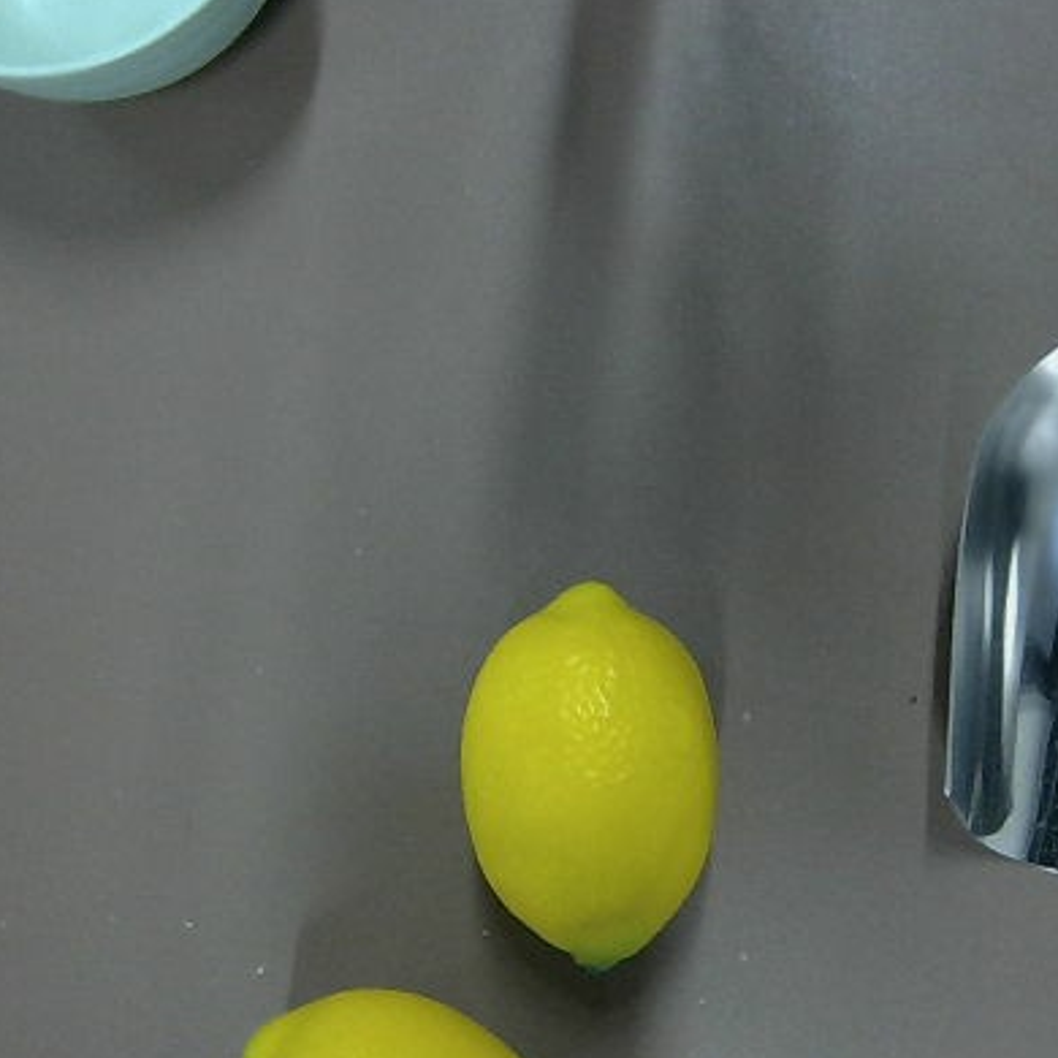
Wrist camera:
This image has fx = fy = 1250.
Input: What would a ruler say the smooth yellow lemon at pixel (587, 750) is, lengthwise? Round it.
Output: Roughly 4 in.
